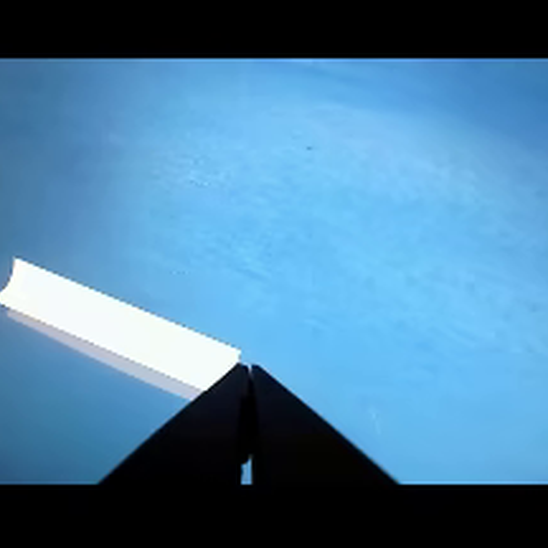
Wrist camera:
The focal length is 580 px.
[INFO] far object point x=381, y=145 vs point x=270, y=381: point x=381, y=145
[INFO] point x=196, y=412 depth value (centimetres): 12.6
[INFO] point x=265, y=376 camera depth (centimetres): 15.5
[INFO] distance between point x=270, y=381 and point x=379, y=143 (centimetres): 25.1
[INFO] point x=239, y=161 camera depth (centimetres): 37.6
